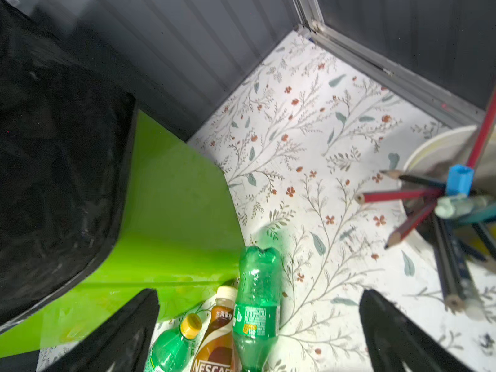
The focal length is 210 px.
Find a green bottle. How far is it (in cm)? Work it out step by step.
Pixel: (256, 316)
Edge pixels: (235, 307), (279, 311)
Apparent span = √((279 − 235)² + (311 − 307)²) = 44 px
Physical span ≈ 5.7 cm
Depth = focal length × physical span ÷ apparent span = 210 × 5.7 ÷ 44 = 27.2 cm
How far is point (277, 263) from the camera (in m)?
0.290
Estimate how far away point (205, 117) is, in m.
0.595
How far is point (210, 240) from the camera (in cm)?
29.0
